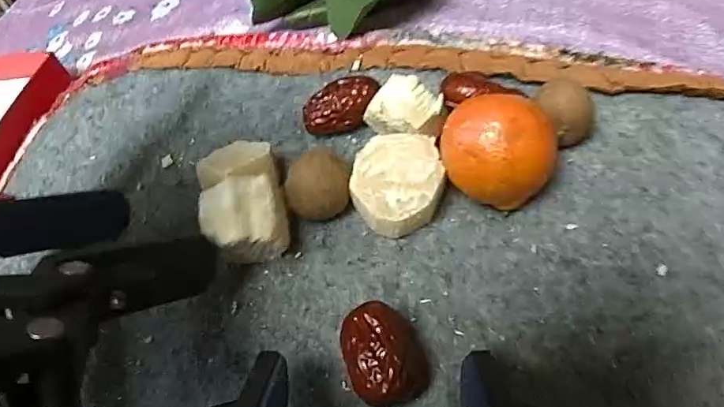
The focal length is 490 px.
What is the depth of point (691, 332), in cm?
11.6
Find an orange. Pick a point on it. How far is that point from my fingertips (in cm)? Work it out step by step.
Where the fingertips would meet: pixel (375, 378), depth ~ 12.9 cm
Orange: pixel (497, 143), depth ~ 12.7 cm
Forward = object depth - fingertip depth = 12.7 - 12.9 = -0.2 cm
Right of the fingertips ~ 3.3 cm
Down from the fingertips ~ -6.4 cm
Straight-line distance = sqrt(forward**2 + right**2 + down**2) = sqrt((-0.2)**2 + 3.3**2 + (-6.4)**2) = 7.2 cm
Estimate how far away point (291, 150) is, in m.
0.175
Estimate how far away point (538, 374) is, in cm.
12.3
